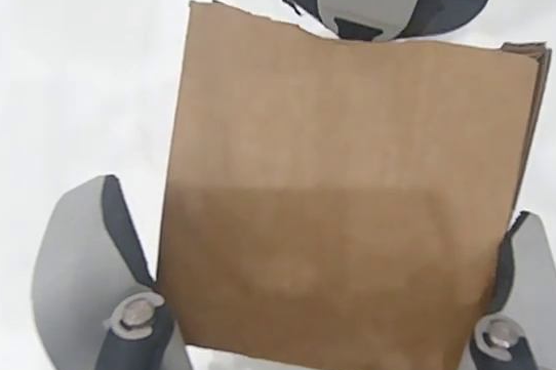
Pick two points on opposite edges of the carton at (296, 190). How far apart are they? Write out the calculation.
True size ≈ 7.7 cm
Edges: (168, 172), (509, 220)
Apparent size = √((509 − 168)² + (220 − 172)²) = 344 px
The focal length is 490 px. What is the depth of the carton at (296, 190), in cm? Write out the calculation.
Depth = focal length × true size / apparent size = 490 × 7.7 / 344 = 11.0 cm
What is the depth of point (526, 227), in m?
0.11
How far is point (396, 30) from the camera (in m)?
0.10
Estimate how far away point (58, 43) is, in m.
0.22
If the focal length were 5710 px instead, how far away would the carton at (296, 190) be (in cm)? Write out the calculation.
Depth = focal length × true size / apparent size = 5710 × 7.7 / 344 = 127.8 cm
